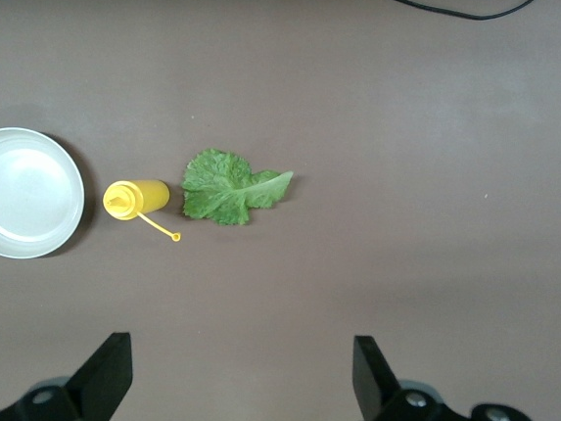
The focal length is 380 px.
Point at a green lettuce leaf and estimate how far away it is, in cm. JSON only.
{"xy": [221, 189], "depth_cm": 57.3}
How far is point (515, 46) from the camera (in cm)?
58.1
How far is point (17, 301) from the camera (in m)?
0.607
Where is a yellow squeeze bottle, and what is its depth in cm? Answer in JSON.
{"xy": [127, 199], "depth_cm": 44.2}
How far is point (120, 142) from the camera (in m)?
0.585
